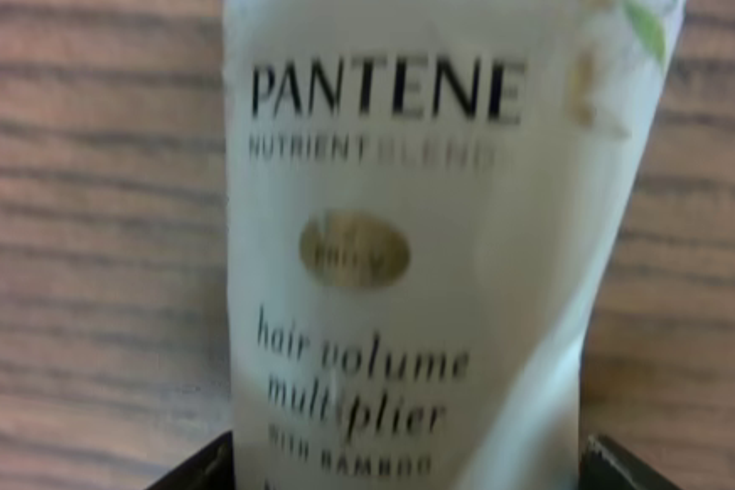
* **the white Pantene tube at 444,86 height off gripper centerline, wrist view:** up: 0.063 meters
